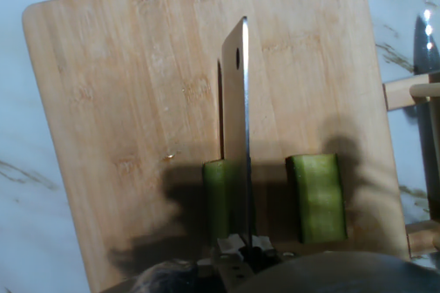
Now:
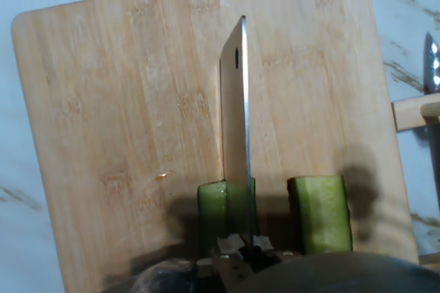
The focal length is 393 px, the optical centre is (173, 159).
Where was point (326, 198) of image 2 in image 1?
[321, 174]
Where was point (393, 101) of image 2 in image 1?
[384, 82]
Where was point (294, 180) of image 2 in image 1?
[291, 158]
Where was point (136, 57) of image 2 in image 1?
[142, 45]
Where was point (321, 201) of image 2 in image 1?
[317, 176]
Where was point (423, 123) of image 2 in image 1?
[413, 102]
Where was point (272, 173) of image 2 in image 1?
[271, 153]
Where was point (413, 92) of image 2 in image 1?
[403, 73]
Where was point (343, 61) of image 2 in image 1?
[338, 45]
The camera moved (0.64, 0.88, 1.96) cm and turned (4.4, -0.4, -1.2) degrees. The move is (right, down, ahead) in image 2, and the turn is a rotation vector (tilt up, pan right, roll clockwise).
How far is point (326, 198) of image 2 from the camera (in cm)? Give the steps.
Match in image 1: (321, 174)
Lens distortion: small
Corrected for the turn = (321, 174) rotated by (-4.4, 0.4, 1.2) degrees = (324, 208)
Parallax in y = 208 - 198 = 10 px
Pixels from centre = 208 - 159 = 49 px
Depth = (focal length * move down - pixels from centre * move ahead) / parallax = (393 * 0.88 - 49 * 1.96) / 10 = (345.84 - 96.04) / 10 = 249.8 / 10 = 25.0 cm
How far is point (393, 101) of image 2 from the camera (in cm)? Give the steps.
Match in image 1: (384, 82)
Lens distortion: small
Corrected for the turn = (384, 82) rotated by (-4.4, 0.4, 1.2) degrees = (386, 117)
Parallax in y = 117 - 101 = 16 px
Pixels from centre = 117 - 159 = -42 px
Depth = (focal length * move down - pixels from centre * move ahead) / parallax = (393 * 0.88 - (-42) * 1.96) / 16 = (345.84 - (-82.32)) / 16 = 428.16 / 16 = 26.8 cm
